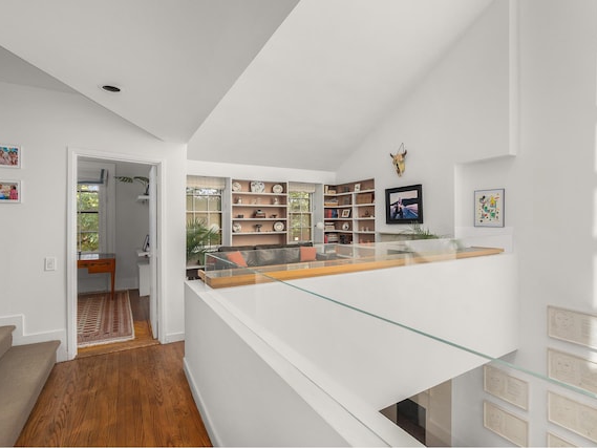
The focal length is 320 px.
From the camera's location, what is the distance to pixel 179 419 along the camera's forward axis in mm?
2093

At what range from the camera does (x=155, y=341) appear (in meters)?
3.42

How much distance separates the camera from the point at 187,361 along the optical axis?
8.67 feet

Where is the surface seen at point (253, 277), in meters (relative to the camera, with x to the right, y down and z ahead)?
(-0.22, 0.26, 1.59)

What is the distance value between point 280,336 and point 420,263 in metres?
1.53

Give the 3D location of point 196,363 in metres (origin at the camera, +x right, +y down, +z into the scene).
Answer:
(-0.73, 1.00, 2.32)

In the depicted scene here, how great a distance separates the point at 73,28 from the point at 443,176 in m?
4.35

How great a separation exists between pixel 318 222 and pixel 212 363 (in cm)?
496

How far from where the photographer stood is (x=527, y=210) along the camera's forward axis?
12.1 ft

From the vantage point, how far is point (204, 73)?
1918mm

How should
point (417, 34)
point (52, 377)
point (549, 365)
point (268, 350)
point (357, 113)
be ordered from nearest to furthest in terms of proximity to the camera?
1. point (268, 350)
2. point (549, 365)
3. point (52, 377)
4. point (417, 34)
5. point (357, 113)

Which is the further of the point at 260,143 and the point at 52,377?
the point at 260,143

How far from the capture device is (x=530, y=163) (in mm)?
3694

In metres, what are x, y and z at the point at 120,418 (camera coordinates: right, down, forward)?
(-1.16, 1.26, 2.09)

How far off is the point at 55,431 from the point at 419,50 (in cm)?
540

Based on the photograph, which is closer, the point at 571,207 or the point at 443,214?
the point at 571,207

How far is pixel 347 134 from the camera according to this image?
5.72 m

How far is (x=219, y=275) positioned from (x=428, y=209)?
371cm

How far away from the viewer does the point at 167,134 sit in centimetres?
324

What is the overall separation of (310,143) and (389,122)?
1.39 m

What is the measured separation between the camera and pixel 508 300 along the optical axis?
132 inches

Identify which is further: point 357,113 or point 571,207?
point 357,113

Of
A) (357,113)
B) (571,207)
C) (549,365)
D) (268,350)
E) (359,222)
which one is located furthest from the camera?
(359,222)
